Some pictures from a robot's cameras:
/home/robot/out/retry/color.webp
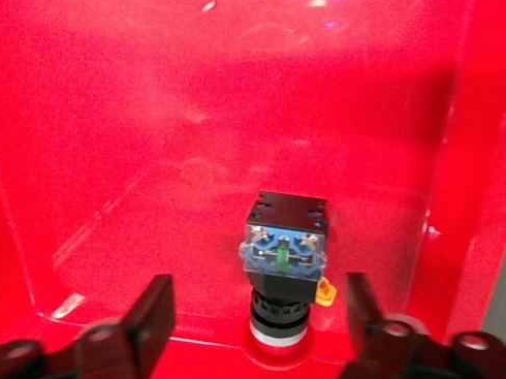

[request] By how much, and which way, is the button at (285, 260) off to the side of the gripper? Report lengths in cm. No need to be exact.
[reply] right: 1 cm
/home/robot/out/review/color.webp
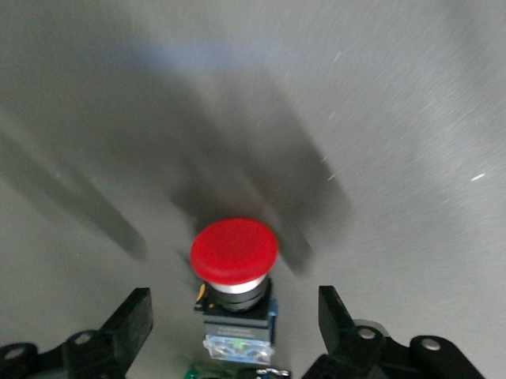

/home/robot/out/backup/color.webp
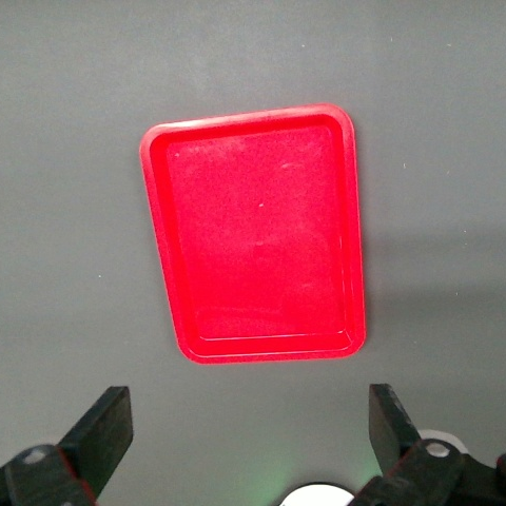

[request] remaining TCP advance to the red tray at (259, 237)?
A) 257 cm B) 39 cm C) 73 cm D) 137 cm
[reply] B
